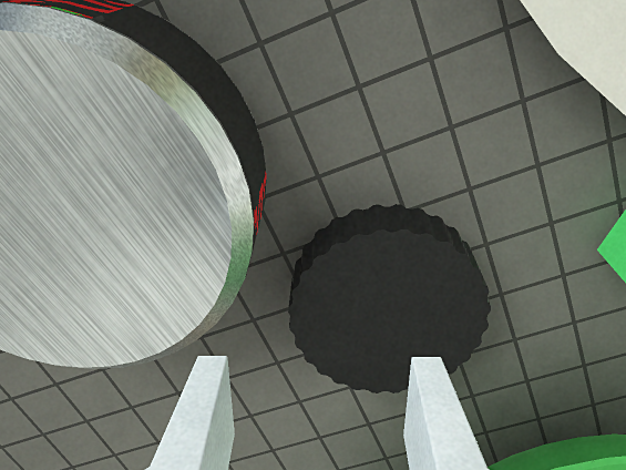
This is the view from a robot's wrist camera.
Nearer to camera: the surface at (x=254, y=166), or the cap at (x=386, y=297)?
[1] the cap at (x=386, y=297) [2] the surface at (x=254, y=166)
-> 2
From this vantage point, how far off is the surface at (x=376, y=374)?
[1] 158 mm [2] 93 mm
-> 1
From this vantage point, how far off is the can at (x=101, y=182)?
[1] 306 mm [2] 183 mm [3] 510 mm [4] 110 mm
-> 4
What's the distance to the surface at (x=565, y=304) from the camera position?
[1] 162 mm [2] 90 mm
-> 1
How far is the surface at (x=388, y=326) from where the picture was taken?
[1] 1566 mm [2] 716 mm [3] 150 mm [4] 327 mm
-> 3
What is the true 3D distance from the surface at (x=254, y=166) to the cap at (x=386, y=297)?
[1] 135 mm [2] 51 mm [3] 83 mm
-> 2
